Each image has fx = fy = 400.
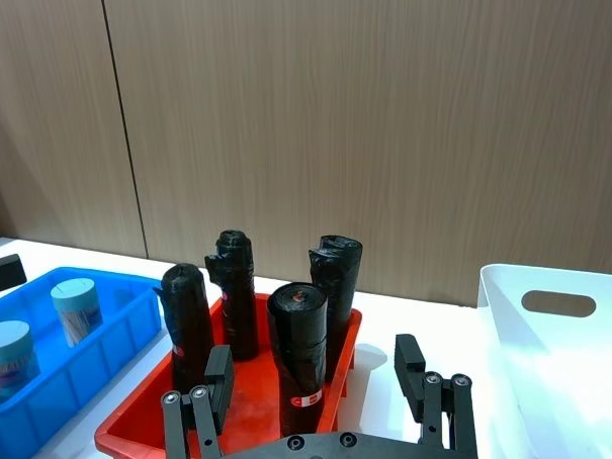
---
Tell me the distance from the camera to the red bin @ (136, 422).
34.4 cm.
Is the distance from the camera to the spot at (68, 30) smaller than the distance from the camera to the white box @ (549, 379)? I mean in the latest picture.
No.
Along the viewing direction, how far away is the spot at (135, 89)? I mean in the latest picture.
64.7 cm.
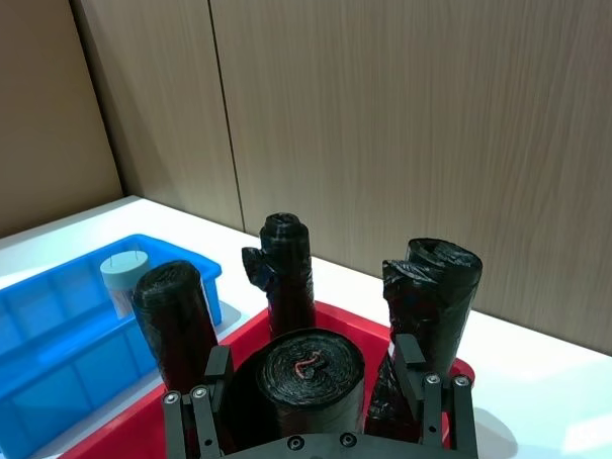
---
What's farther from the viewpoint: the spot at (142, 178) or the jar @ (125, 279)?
The spot at (142, 178).
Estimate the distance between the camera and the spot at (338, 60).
45.0 cm.
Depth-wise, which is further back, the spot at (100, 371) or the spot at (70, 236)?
The spot at (70, 236).
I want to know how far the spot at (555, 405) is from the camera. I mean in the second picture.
33.2 cm.
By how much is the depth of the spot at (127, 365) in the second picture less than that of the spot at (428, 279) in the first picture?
23.9 cm.
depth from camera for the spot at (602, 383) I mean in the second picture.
34.8 cm.
